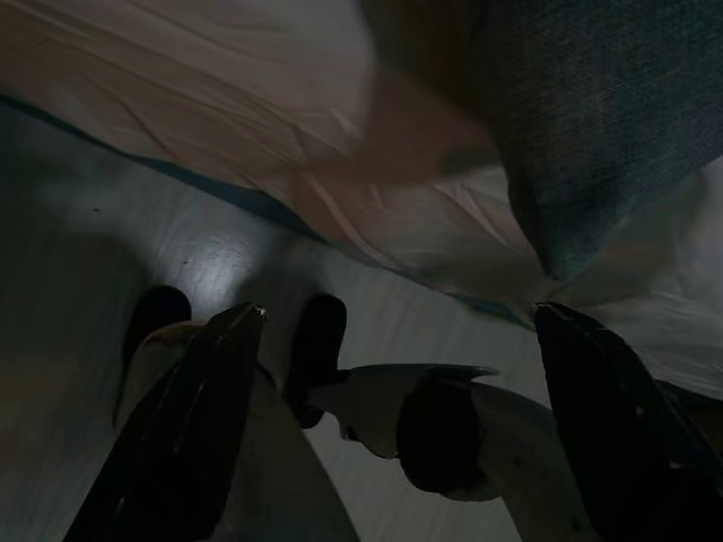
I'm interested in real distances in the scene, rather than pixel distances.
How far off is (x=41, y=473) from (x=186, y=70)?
0.54 m

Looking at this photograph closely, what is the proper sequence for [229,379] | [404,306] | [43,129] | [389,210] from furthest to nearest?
[404,306] > [43,129] > [389,210] > [229,379]

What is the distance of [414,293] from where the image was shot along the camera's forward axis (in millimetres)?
709

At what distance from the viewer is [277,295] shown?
617 mm

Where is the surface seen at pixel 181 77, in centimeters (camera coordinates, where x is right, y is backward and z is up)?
(-8.3, -20.6, 8.7)

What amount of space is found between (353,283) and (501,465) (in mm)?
406

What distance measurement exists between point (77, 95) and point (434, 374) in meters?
0.29

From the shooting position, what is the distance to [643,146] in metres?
0.12

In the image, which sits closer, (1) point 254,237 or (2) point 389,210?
(2) point 389,210

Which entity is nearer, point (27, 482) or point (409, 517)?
point (27, 482)

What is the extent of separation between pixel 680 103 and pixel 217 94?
18.3cm

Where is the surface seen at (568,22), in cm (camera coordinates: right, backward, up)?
(5.1, -11.4, 6.2)

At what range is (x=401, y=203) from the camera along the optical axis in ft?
0.91

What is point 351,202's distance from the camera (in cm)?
29.4

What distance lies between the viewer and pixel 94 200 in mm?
518

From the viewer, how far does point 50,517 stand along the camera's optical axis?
530mm

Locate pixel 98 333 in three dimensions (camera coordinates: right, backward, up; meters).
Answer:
(-0.309, -0.531, -0.074)

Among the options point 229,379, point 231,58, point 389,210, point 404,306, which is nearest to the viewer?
point 229,379

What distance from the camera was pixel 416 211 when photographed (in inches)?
11.11

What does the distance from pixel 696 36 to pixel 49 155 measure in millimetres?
574

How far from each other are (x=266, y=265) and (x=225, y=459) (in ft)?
1.75

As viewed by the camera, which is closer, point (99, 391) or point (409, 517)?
point (99, 391)

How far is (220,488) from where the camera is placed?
0.270 ft
